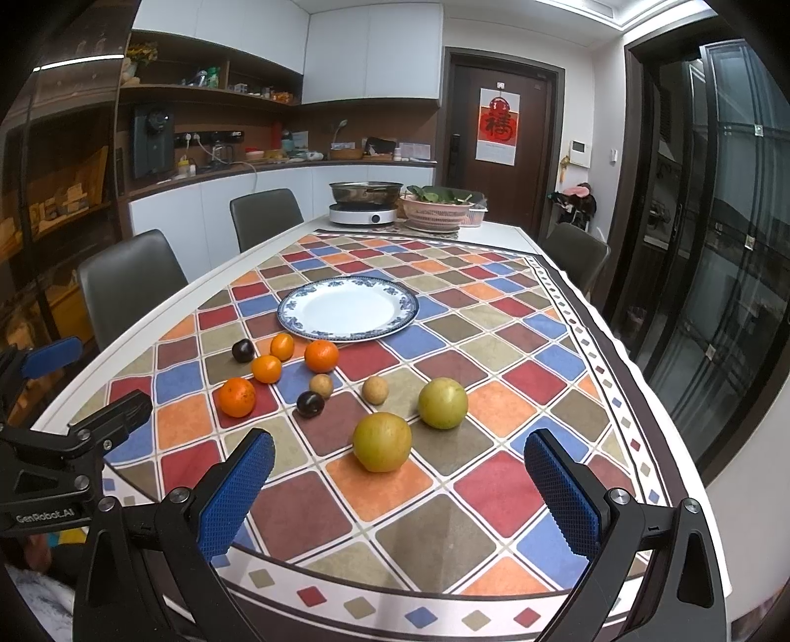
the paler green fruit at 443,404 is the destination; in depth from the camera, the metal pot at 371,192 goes closer
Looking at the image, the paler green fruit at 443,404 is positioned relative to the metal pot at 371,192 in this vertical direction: down.
